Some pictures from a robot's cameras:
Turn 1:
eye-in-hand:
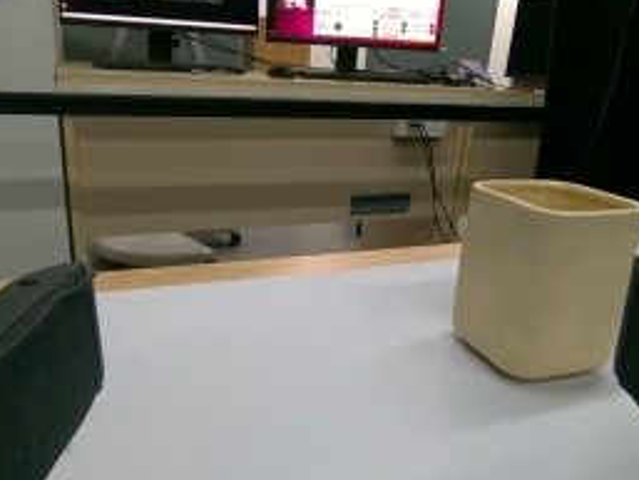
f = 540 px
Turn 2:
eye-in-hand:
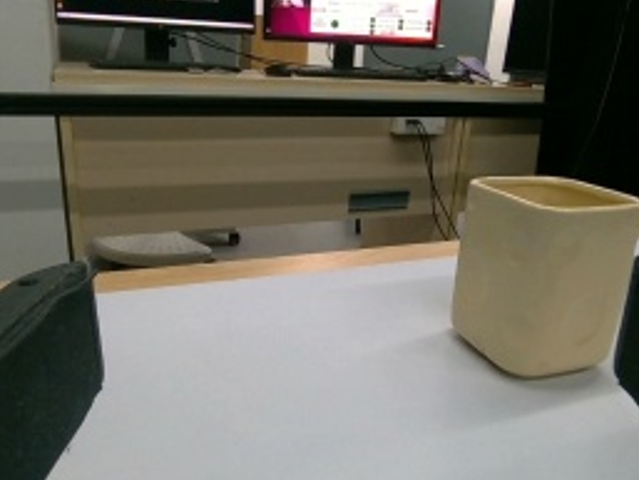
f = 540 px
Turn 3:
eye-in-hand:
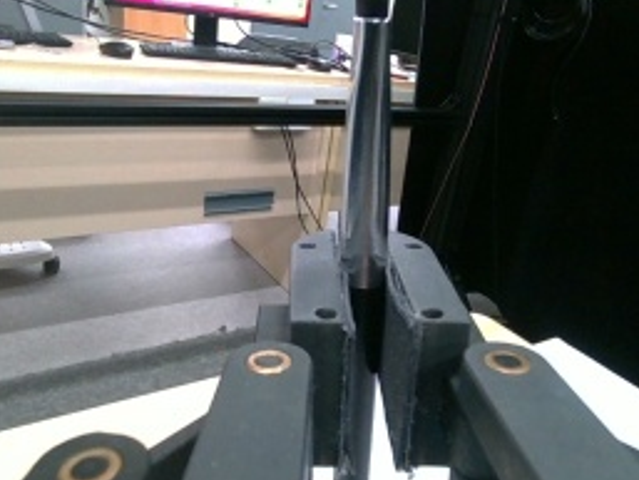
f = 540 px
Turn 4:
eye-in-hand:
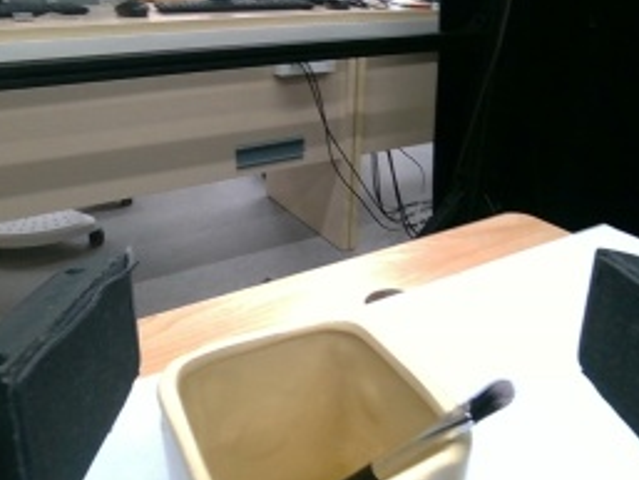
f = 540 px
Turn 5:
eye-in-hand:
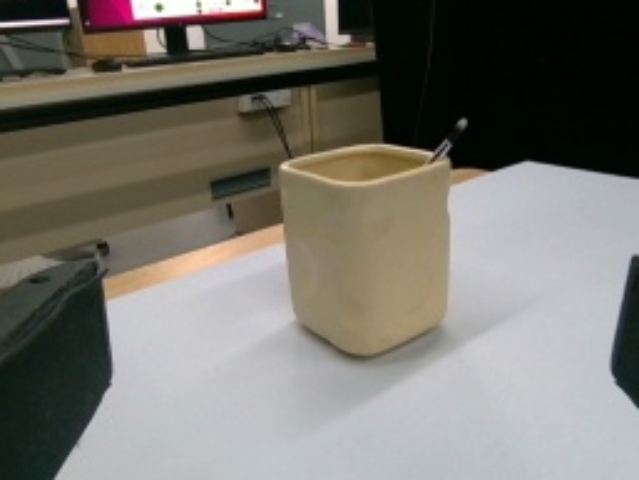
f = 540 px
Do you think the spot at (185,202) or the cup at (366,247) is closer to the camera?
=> cup at (366,247)
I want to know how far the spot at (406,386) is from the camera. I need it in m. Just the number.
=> 0.294
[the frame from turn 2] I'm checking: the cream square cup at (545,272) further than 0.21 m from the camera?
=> Yes
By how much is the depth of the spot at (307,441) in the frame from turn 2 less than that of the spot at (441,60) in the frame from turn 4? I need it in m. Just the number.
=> 1.063
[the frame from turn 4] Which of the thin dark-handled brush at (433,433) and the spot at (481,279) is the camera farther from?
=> spot at (481,279)
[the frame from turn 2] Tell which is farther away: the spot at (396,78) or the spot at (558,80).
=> spot at (396,78)
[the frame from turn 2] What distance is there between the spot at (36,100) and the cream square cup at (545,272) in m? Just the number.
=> 0.992
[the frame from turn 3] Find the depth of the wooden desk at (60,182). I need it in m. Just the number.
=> 1.247
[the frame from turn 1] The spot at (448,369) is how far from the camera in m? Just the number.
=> 0.341
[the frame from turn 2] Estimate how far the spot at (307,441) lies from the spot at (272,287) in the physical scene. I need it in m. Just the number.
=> 0.192
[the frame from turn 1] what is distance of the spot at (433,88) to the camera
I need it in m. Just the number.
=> 1.594
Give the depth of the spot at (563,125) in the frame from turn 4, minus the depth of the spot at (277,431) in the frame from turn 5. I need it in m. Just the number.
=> 1.168
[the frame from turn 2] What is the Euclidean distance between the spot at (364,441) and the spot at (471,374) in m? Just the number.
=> 0.097
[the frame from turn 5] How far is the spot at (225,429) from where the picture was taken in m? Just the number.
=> 0.270
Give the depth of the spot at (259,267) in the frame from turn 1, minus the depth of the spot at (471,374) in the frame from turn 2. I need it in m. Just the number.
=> 0.206
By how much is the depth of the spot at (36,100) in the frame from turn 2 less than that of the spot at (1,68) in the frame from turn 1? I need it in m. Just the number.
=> 0.180
